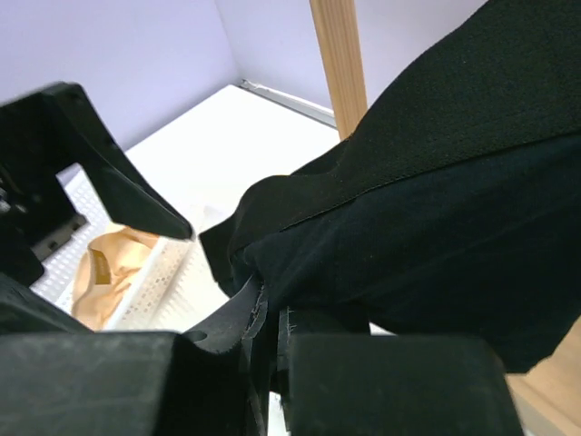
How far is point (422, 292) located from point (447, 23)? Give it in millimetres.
501 millimeters

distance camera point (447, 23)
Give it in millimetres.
479 millimeters

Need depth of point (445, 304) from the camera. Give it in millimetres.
111 millimeters

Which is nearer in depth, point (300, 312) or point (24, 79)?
point (300, 312)

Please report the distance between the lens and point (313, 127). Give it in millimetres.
742 millimeters

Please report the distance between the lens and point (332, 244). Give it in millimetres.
97 millimeters

